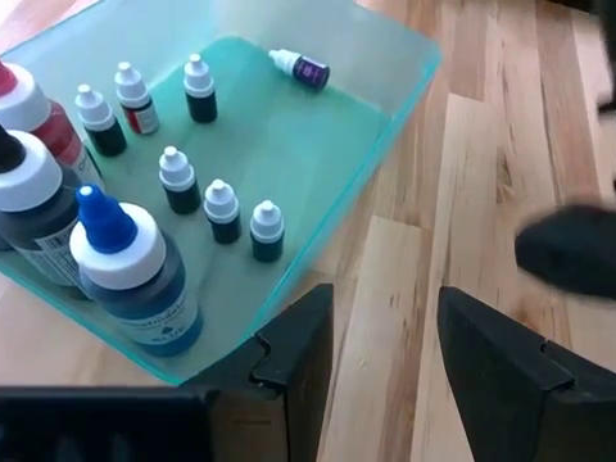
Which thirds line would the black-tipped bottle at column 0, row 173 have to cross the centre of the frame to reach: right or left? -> right
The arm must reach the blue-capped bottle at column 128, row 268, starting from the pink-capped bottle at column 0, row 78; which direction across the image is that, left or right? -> right
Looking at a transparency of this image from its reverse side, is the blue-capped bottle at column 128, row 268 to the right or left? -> right
